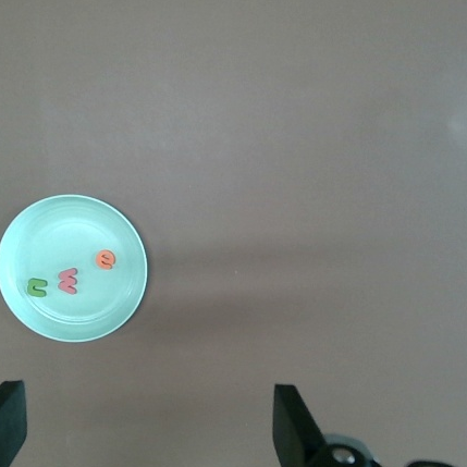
Which direction, left or right, aligns the end effector with the green plate located at (65, 226)? To center on the green plate located at (65, 226), the arm must translate left.
Along the approach direction, how far is the green plate located at (65, 226) past the fingertips? Report lengths in cm. Only counting the approach direction, the green plate located at (65, 226) is forward of the fingertip plane by 41.1 centimeters.
Would the jaws have to travel up or down in the wrist-cam image to be aimed directly at the green plate located at (65, 226)? For the jaws to point directly at the green plate located at (65, 226), the camera frame direction is up.
